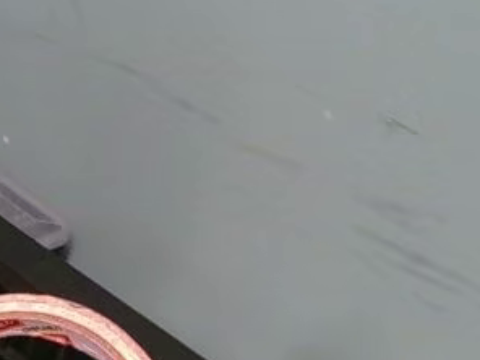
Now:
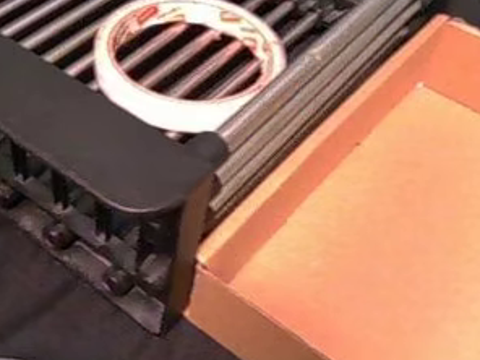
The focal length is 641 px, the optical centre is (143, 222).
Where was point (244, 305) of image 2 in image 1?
out of view
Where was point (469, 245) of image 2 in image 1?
out of view
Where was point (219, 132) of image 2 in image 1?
out of view
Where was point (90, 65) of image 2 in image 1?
out of view
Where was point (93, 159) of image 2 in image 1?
out of view
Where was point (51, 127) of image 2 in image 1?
out of view
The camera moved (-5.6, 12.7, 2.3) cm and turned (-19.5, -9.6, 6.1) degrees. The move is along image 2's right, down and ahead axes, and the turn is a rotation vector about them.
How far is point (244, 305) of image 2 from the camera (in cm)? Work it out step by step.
Same point in image 1: out of view, so can't triangulate
Estimated depth ~ 21.1 cm
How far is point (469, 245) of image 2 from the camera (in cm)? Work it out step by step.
Same point in image 1: out of view, so can't triangulate
Estimated depth ~ 27.4 cm
